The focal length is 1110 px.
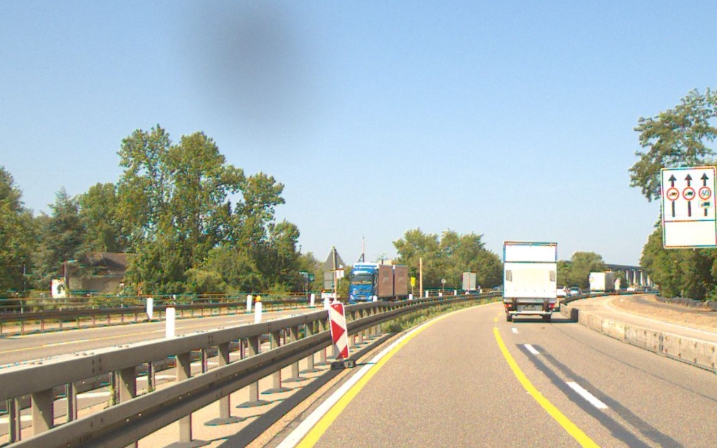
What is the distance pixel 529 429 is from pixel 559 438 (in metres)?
0.69

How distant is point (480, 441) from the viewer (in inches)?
423

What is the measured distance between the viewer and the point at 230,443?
1092 cm

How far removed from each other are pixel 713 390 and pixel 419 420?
581cm

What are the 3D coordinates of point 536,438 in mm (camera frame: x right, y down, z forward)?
(1792, 2068, 10992)

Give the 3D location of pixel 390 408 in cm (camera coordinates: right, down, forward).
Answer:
(39, 219, 1375)

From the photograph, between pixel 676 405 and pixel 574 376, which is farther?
pixel 574 376

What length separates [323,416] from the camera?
12.9 meters

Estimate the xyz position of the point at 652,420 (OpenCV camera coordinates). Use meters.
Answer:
(3.39, 2.16, 12.48)

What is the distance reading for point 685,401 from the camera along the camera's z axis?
47.4ft

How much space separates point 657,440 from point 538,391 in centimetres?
526

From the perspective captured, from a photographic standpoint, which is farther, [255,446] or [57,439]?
[255,446]

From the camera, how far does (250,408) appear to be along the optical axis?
14589mm

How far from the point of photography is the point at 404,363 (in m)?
21.7

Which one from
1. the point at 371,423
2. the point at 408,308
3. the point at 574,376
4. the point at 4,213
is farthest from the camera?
the point at 4,213

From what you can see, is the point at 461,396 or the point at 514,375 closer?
the point at 461,396

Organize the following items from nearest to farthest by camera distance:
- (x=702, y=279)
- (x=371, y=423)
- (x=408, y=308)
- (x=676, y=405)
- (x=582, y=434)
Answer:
1. (x=582, y=434)
2. (x=371, y=423)
3. (x=676, y=405)
4. (x=408, y=308)
5. (x=702, y=279)

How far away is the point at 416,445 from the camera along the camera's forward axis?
10.5 meters

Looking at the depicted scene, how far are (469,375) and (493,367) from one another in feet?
5.49

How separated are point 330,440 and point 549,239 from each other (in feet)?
122

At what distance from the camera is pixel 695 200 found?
197 feet

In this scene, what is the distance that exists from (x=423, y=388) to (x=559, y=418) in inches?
158

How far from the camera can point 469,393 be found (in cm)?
1568
